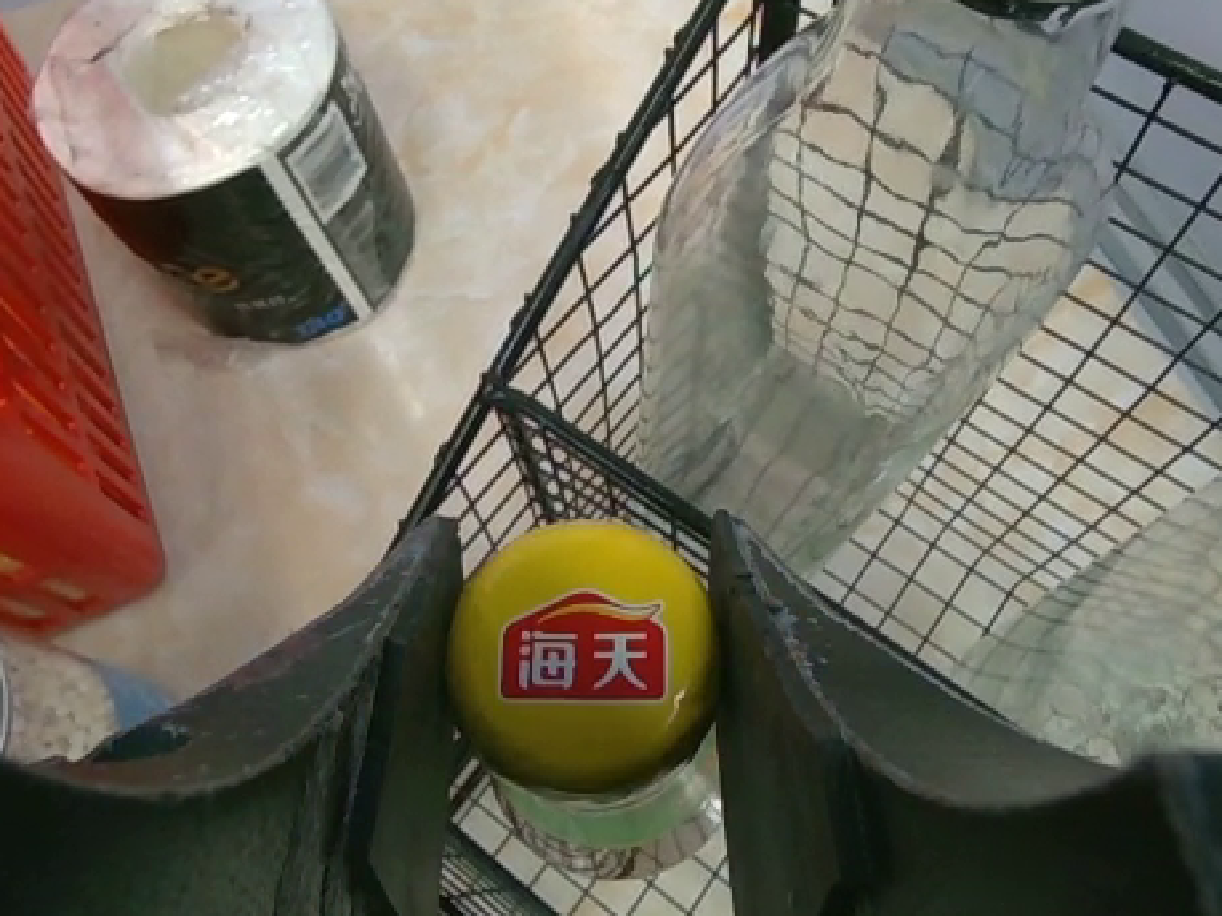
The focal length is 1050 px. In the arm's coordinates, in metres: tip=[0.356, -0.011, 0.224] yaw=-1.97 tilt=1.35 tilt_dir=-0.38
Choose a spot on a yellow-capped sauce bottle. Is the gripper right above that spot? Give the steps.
Yellow-capped sauce bottle: at (581, 637)
Where the gripper would land: (656, 756)
Error right in the image ~ 0.001 m
Error up in the image ~ -0.020 m, after correcting for the viewing angle (in raw pixels, the point is above the landing spot)
Image right, in the arm's axes = (cos(yaw), sin(yaw)) = (cos(-1.97), sin(-1.97)) = (-0.389, -0.921)
Image up, in the arm's axes = (-sin(yaw), cos(yaw)) = (0.921, -0.389)
Move = error right * image right + error up * image up = 0.001 * (-0.389, -0.921) + (-0.020) * (0.921, -0.389) = (-0.019, 0.007) m
New position = tip + move = (0.356, -0.011) + (-0.019, 0.007) = (0.337, -0.004) m
Distance to move = sqrt((-0.019)**2 + 0.007**2) = 0.02025 m
Lined up (within 0.02 m)? 0.02025 >= 0.02, so no
